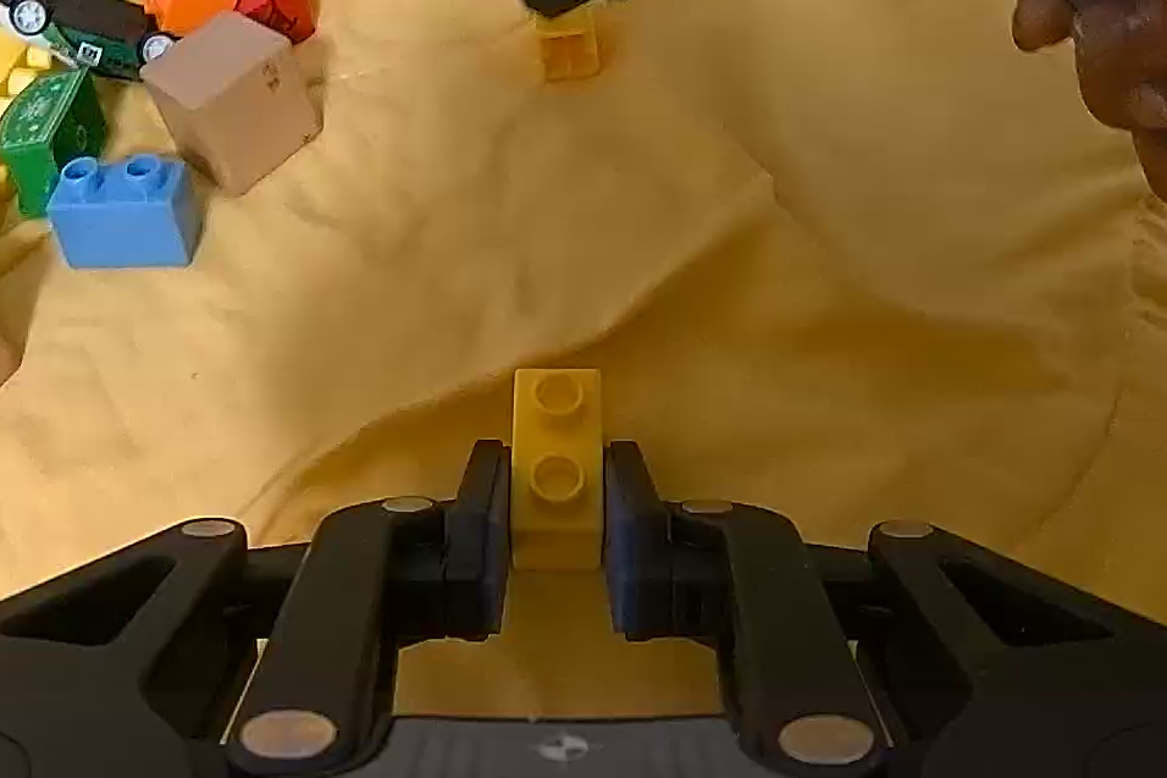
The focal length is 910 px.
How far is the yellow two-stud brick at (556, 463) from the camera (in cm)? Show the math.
Real size ≈ 3.1 cm
Edges: (553, 368), (561, 574)
Apparent size = √((561 − 553)² + (574 − 368)²) = 206 px
Distance = focal length × real size / apparent size = 910 × 3.1 / 206 = 13.7 cm
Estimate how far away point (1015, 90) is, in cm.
23.5
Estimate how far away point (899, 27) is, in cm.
24.9
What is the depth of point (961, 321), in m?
0.180
